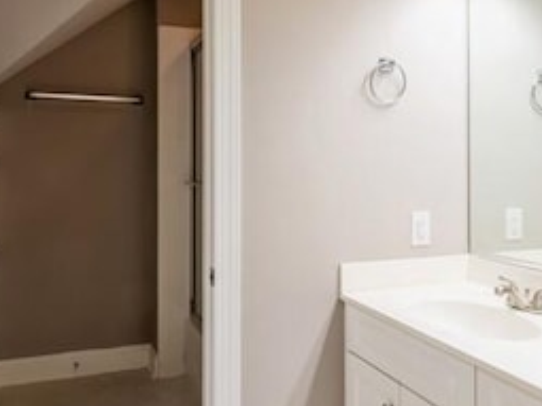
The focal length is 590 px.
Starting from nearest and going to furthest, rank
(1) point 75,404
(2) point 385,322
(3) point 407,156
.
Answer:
(2) point 385,322 → (3) point 407,156 → (1) point 75,404

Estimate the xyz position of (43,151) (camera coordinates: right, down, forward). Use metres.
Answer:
(-1.40, -0.33, 3.66)

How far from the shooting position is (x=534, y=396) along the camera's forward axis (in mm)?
1255

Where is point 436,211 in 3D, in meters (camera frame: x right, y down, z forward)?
(0.63, 0.02, 2.21)

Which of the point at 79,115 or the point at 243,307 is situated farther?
the point at 79,115

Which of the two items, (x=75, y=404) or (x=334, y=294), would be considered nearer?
(x=334, y=294)

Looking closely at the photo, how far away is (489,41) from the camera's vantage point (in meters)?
2.14

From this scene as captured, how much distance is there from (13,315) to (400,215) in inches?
102

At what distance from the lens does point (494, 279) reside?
2123mm

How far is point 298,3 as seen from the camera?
76.8 inches

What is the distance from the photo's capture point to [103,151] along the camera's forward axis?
378 cm

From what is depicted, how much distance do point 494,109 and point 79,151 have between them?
8.48ft

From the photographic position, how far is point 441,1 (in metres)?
2.16

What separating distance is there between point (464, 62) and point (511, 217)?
61 cm

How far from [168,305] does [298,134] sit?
2.06 meters

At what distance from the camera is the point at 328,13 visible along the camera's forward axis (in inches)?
78.5

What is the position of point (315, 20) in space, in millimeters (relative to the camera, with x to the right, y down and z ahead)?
(159, -640, 1978)

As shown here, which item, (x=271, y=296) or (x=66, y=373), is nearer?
(x=271, y=296)

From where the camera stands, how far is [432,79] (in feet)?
7.10

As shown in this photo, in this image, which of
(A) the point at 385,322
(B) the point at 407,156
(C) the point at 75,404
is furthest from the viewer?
(C) the point at 75,404

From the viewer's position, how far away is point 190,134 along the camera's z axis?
370cm

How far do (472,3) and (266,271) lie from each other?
1.29m

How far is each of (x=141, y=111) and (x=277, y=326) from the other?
2271mm
